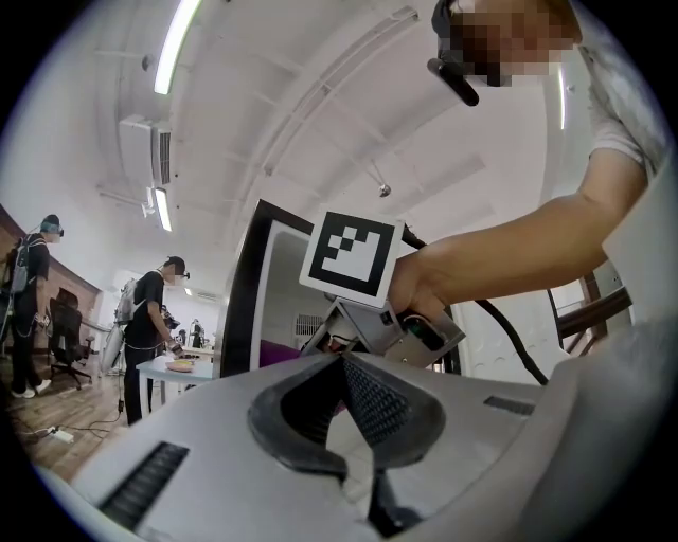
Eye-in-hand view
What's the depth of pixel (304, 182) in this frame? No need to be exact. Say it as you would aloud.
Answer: Two hundred sixty-nine centimetres.
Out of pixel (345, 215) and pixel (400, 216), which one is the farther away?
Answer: Pixel (400, 216).
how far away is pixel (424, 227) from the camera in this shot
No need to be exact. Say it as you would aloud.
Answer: Three hundred fifty-eight centimetres.
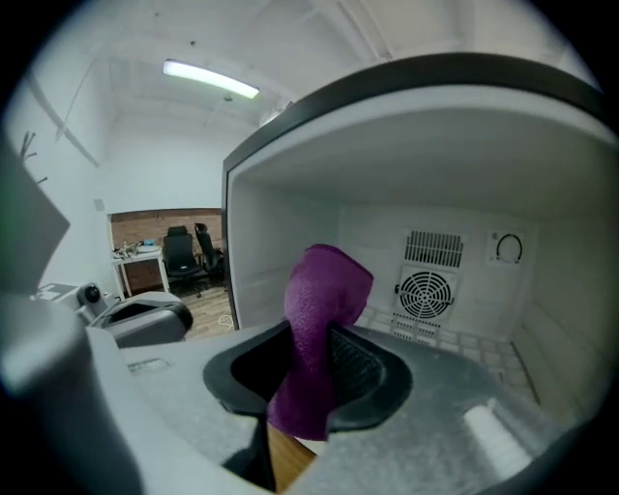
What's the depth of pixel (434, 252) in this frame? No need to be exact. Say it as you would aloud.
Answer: Eighteen centimetres.
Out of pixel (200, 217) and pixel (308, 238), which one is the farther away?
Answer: Pixel (200, 217).
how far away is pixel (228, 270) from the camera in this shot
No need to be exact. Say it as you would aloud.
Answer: Fifteen centimetres.
